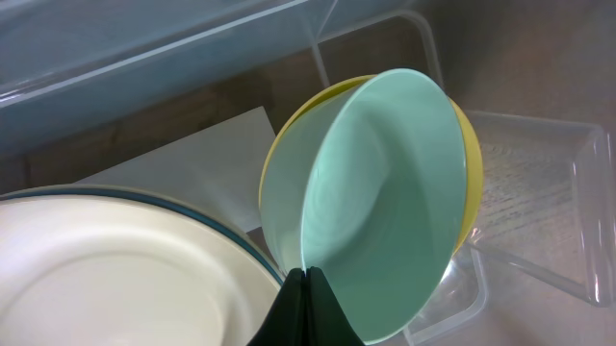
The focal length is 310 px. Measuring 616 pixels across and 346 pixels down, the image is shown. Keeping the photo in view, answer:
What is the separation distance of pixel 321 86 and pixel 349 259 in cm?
10.7

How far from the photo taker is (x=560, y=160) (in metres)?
0.246

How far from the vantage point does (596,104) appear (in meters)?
0.240

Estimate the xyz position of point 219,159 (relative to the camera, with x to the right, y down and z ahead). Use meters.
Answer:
(-0.055, -0.009, 0.192)

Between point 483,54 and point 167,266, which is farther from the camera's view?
point 483,54

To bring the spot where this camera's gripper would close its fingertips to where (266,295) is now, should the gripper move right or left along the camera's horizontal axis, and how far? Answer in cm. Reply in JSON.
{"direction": "left", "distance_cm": 2.2}

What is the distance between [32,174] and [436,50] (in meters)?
0.256

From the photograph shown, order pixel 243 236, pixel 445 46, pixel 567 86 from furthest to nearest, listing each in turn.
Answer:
pixel 567 86 → pixel 445 46 → pixel 243 236

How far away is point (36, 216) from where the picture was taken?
0.128 meters

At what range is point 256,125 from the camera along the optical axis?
192mm

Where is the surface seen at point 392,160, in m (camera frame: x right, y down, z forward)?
(0.041, -0.006, 0.156)

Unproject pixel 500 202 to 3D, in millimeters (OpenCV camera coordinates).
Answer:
(149, 22, 243)

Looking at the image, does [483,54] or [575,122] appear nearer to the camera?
[483,54]

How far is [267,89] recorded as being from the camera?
19.0 cm

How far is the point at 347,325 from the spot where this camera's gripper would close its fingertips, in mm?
35

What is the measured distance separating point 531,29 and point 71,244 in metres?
0.313

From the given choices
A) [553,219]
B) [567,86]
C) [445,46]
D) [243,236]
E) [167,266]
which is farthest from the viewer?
[553,219]

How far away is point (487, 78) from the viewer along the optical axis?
0.217 m

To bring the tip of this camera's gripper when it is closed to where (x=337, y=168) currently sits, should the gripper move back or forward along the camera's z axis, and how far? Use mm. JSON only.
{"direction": "forward", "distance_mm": 52}

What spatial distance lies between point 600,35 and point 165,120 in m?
0.309

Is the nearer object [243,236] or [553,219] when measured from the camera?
[243,236]

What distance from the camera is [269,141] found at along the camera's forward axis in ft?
0.642

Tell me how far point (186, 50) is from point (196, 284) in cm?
13.7

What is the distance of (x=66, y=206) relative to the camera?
12.7 centimetres

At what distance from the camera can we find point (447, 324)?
0.850 feet

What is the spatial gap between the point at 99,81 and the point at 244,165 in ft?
0.303

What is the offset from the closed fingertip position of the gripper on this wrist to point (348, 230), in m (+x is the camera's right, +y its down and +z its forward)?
(0.021, -0.005, 0.062)
